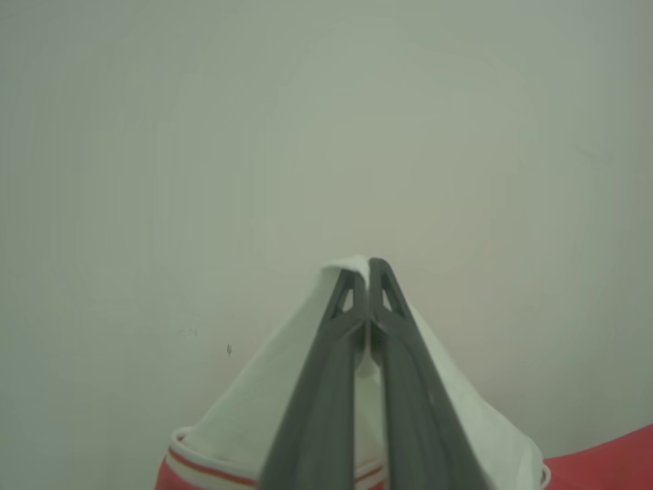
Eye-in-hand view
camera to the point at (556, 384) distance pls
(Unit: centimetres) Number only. 44.5
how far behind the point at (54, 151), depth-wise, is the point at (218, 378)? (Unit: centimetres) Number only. 6.0
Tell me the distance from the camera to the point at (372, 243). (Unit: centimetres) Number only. 31.5
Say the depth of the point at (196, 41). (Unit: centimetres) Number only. 24.1
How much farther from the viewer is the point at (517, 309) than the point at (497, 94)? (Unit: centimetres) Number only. 5.2
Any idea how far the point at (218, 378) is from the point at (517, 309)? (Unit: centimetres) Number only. 35.1
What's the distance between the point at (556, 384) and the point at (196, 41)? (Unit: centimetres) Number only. 58.2
